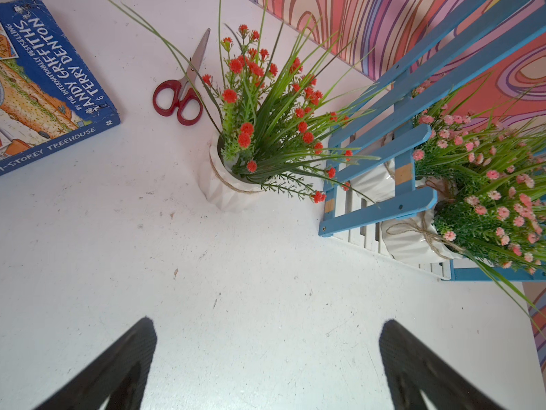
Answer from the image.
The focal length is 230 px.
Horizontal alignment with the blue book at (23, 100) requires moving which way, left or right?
To center on the blue book at (23, 100), the arm must translate left.
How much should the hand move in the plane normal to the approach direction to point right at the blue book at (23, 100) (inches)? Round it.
In the tool frame, pointing the fingers straight at the blue book at (23, 100) calls for a shift of 9 inches to the left and 3 inches up.
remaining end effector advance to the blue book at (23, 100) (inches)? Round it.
Ignoring sideways offset, the blue book at (23, 100) is ahead of the fingertips along the gripper's axis by 7 inches.
